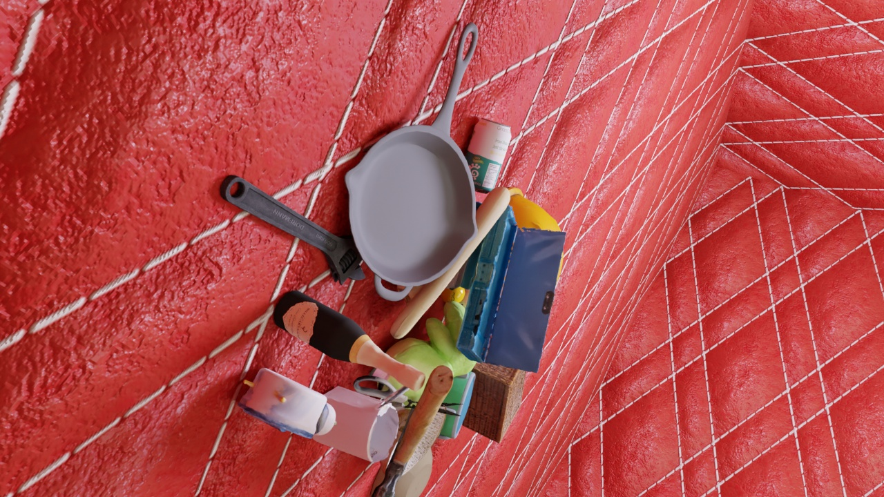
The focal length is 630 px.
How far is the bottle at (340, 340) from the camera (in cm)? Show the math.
Opposite edges: (277, 303), (424, 383)
Actual span ~ 17.7 cm
Apparent span = sqrt((424 - 277)**2 + (383 - 303)**2) = 167 px
Distance from the camera = focal length * actual span / apparent span = 630 * 17.7 / 167 = 66.8 cm
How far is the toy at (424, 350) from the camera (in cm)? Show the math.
Opposite edges: (387, 352), (465, 311)
Actual span ~ 13.6 cm
Apparent span = sqrt((465 - 387)**2 + (352 - 311)**2) = 88 px
Distance from the camera = focal length * actual span / apparent span = 630 * 13.6 / 88 = 97.4 cm
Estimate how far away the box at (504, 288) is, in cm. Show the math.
Opposite edges: (509, 206), (479, 361)
Actual span ~ 23.4 cm
Apparent span = sqrt((509 - 479)**2 + (361 - 206)**2) = 158 px
Distance from the camera = focal length * actual span / apparent span = 630 * 23.4 / 158 = 93.3 cm
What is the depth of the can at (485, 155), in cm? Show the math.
Opposite edges: (500, 123), (477, 190)
Actual span ~ 10.3 cm
Apparent span = sqrt((500 - 477)**2 + (190 - 123)**2) = 71 px
Distance from the camera = focal length * actual span / apparent span = 630 * 10.3 / 71 = 91.4 cm
